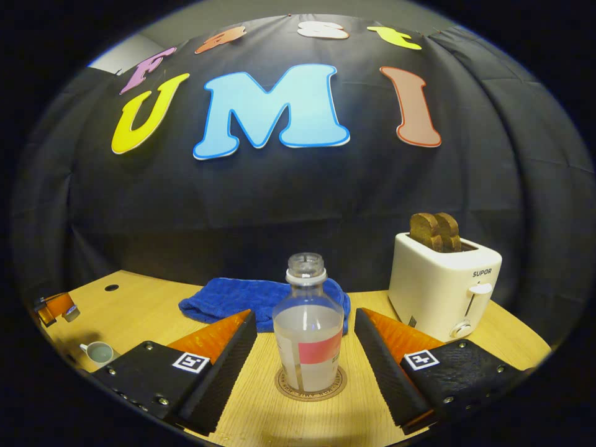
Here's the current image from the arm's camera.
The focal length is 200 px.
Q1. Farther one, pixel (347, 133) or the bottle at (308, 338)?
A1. pixel (347, 133)

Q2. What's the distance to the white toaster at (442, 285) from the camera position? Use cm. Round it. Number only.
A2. 18

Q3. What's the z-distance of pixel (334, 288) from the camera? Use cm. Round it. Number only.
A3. 39

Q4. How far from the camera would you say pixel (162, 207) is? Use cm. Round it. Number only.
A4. 42

